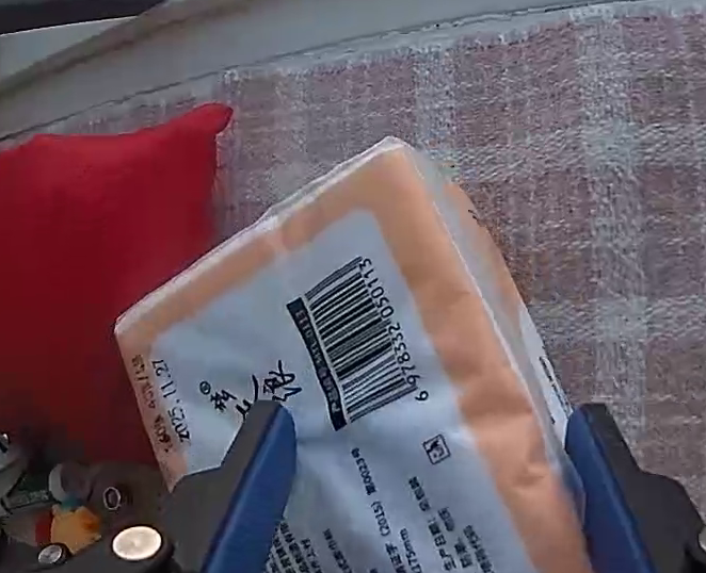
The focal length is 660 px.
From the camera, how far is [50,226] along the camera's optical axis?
0.591ft

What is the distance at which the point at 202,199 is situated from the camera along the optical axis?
0.605 ft

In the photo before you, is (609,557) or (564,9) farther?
(564,9)

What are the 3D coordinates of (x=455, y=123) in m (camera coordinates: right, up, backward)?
(0.026, 0.042, -0.162)

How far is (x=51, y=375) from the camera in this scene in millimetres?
178

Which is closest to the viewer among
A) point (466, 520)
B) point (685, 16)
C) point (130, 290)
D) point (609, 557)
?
point (609, 557)

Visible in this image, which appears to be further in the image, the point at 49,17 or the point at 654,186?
the point at 49,17

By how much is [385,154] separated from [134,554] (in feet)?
0.27

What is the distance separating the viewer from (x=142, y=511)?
0.20 m

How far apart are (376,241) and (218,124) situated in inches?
3.36

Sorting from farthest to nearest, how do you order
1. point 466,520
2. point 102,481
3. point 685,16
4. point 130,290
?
point 102,481 > point 130,290 > point 685,16 > point 466,520

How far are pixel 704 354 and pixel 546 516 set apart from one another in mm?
52

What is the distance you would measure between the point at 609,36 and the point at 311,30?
0.299ft

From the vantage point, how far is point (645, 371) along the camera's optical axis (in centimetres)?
13.1

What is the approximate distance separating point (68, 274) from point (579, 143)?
5.58 inches

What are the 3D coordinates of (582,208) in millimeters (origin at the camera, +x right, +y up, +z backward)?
(52, 18, -142)

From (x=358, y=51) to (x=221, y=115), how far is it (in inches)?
1.73

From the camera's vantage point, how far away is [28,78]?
27.5 cm

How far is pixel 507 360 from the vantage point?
11.1cm

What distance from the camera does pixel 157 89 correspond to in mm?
225

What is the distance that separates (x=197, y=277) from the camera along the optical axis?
0.463ft

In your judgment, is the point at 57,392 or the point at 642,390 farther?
the point at 57,392

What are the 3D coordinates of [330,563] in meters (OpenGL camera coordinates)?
(-0.006, -0.056, -0.125)
